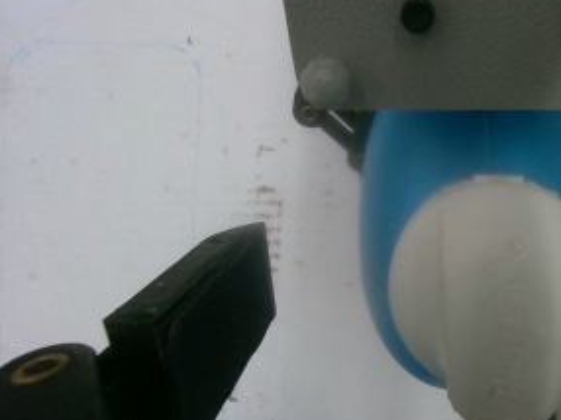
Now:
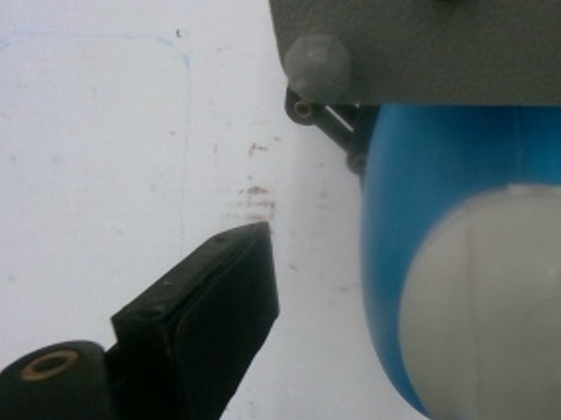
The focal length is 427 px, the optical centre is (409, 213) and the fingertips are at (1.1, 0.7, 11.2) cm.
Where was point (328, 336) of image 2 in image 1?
[334, 330]
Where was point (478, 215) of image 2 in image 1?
[448, 198]
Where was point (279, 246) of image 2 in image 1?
[286, 243]
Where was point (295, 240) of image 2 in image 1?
[301, 237]
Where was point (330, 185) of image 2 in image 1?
[335, 184]
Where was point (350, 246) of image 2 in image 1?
[354, 242]
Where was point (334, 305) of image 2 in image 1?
[339, 299]
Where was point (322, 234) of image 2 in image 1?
[328, 230]
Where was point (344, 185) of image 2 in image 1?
[347, 183]
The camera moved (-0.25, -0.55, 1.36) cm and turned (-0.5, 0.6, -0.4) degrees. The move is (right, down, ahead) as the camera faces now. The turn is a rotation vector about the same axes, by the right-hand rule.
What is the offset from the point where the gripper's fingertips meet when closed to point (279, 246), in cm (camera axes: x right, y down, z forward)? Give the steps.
In image 1: (286, 243)
Lens distortion: small
Corrected for the turn = (286, 243) rotated by (0.5, -0.6, 0.4) degrees = (281, 238)
Parallax in y = 238 − 246 = -8 px, too small to triangulate
Depth by eye ≈ 34.0 cm
Right of the camera = (x − centre x) × depth / focal length = (279 − 409) × 34.0 / 427 = -10.4 cm
Down from the camera = (y − centre y) × depth / focal length = (246 − 213) × 34.0 / 427 = 2.6 cm
From the fingertips = (right, down, depth) − fingertips = (-10.4, 2.6, 34.0) − (1.1, 0.7, 11.2) = (-11.5, 1.9, 22.8) cm
Between the fingers? no
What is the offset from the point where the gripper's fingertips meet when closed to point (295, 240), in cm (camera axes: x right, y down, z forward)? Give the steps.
In image 1: (301, 237)
Lens distortion: small
Corrected for the turn = (301, 237) rotated by (0.5, -0.6, 0.4) degrees = (296, 233)
Parallax in y = 233 − 240 = -7 px, too small to triangulate
Depth by eye ≈ 33.8 cm
Right of the camera = (x − centre x) × depth / focal length = (295 − 409) × 33.8 / 427 = -9.0 cm
Down from the camera = (y − centre y) × depth / focal length = (240 − 213) × 33.8 / 427 = 2.1 cm
From the fingertips = (right, down, depth) − fingertips = (-9.0, 2.1, 33.8) − (1.1, 0.7, 11.2) = (-10.1, 1.4, 22.6) cm
Between the fingers? no
